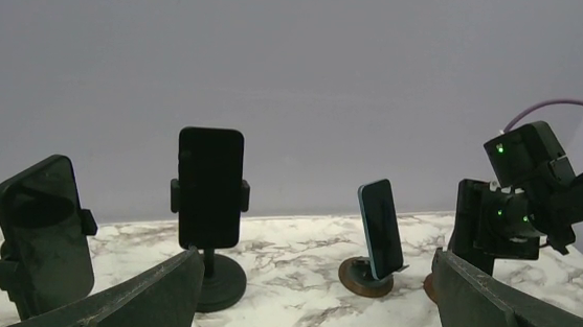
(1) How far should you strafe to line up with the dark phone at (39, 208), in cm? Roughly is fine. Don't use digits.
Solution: Twenty-two centimetres to the left.
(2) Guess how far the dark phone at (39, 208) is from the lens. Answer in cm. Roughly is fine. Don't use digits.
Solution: Thirty-one centimetres.
